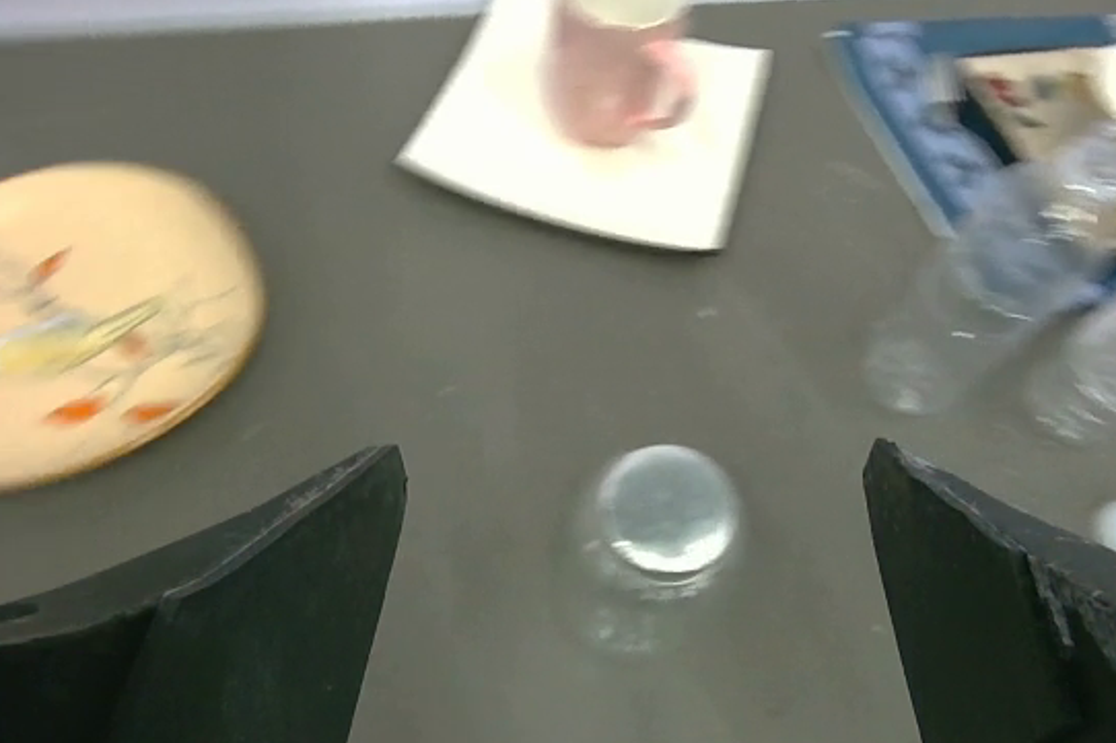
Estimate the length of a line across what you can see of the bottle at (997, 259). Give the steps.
True size ~ 6.8 cm
Endpoints: (958, 228), (1063, 310)
Size in the image = sqrt((1063 - 958)**2 + (310 - 228)**2) = 133 px
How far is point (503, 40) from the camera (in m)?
0.59
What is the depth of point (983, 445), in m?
0.49
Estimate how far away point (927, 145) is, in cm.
62.0
